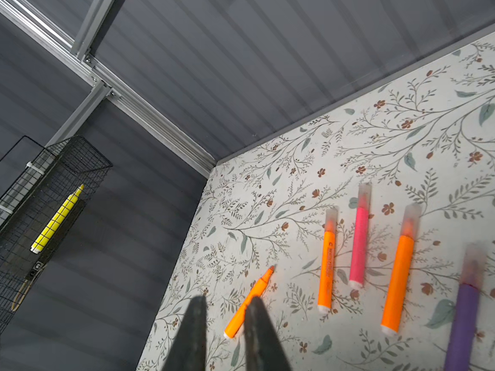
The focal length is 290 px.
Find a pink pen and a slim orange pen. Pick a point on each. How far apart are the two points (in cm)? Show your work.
Pink pen: at (363, 207), depth: about 38.4 cm
Slim orange pen: at (329, 242), depth: about 39.2 cm
Gap across the image: about 6.4 cm
Depth gap = 39.2 - 38.4 = 0.8 cm
Total distance = sqrt(gap across the image^2 + depth gap^2) = sqrt(6.4^2 + 0.8^2) = 6.4 cm
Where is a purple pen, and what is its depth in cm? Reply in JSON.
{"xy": [462, 332], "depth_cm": 24.2}
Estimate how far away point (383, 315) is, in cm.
29.1
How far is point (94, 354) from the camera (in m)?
0.583
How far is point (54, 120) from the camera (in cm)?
67.2
